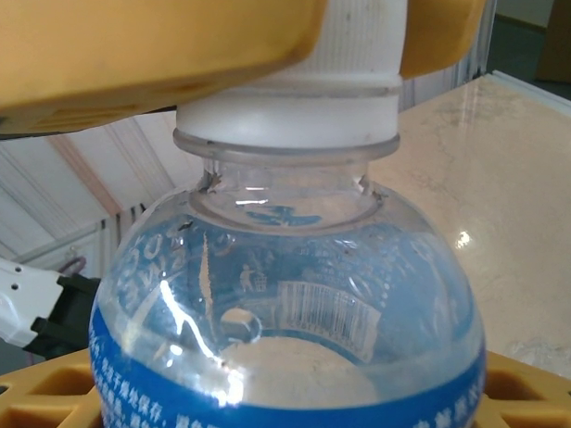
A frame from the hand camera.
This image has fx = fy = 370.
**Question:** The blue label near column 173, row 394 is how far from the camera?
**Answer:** 0.048 metres.

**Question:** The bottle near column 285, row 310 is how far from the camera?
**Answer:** 0.057 metres.

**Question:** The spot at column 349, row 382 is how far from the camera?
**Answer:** 0.049 metres.

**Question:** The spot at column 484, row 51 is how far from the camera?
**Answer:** 0.722 metres.

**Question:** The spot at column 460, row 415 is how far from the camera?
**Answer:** 0.052 metres.

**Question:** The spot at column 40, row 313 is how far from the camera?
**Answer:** 0.334 metres.

